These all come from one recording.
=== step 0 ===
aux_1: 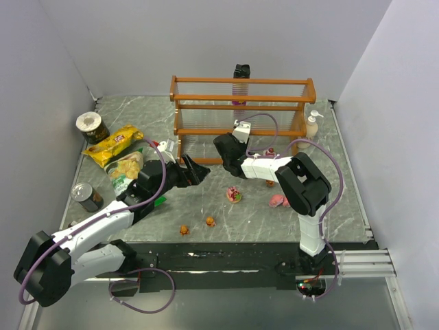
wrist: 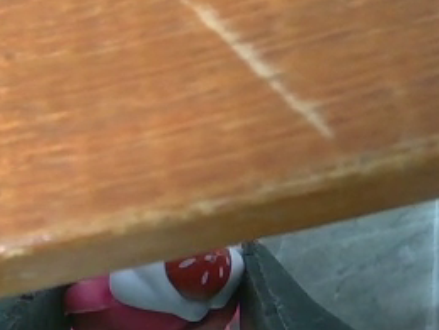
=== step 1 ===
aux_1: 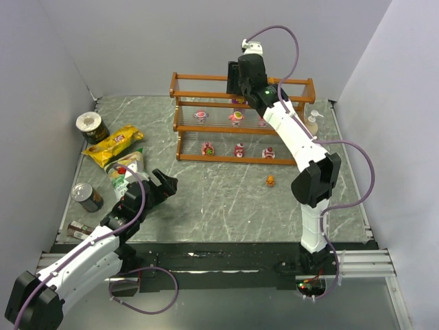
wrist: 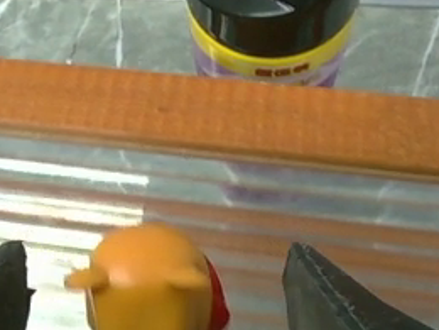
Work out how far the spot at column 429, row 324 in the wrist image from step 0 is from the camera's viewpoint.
It's 7.5 inches away.
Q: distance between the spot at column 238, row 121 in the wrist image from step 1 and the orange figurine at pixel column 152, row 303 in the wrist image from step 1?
2.6 inches
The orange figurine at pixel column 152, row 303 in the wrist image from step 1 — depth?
Depth: 4.4 inches.
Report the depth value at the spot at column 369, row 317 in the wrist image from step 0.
Close to 7.5 inches.
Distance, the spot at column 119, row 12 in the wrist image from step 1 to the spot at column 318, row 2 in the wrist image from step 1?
Straight line: 12.7 inches.
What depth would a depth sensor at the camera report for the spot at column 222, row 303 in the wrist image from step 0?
Depth: 4.1 inches.
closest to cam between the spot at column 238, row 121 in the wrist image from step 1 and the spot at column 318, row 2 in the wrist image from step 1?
That's the spot at column 238, row 121 in the wrist image from step 1.
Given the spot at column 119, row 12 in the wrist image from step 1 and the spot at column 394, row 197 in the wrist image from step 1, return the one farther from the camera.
The farther one is the spot at column 119, row 12 in the wrist image from step 1.
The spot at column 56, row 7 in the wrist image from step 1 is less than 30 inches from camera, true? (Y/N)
Y
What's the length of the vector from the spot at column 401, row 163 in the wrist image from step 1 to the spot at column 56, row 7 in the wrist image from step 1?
Roughly 16.1 inches in a straight line.
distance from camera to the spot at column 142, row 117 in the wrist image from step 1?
Depth: 6.5 inches.
